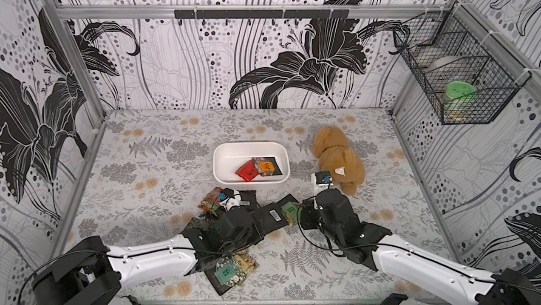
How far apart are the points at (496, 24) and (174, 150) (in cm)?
100.4
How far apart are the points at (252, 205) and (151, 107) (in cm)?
59.5
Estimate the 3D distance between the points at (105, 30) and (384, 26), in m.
0.901
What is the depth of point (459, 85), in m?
0.818
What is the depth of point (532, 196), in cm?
70.6
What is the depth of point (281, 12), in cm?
91.7
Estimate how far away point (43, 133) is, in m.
0.913
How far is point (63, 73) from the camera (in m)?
1.011
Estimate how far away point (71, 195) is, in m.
1.061
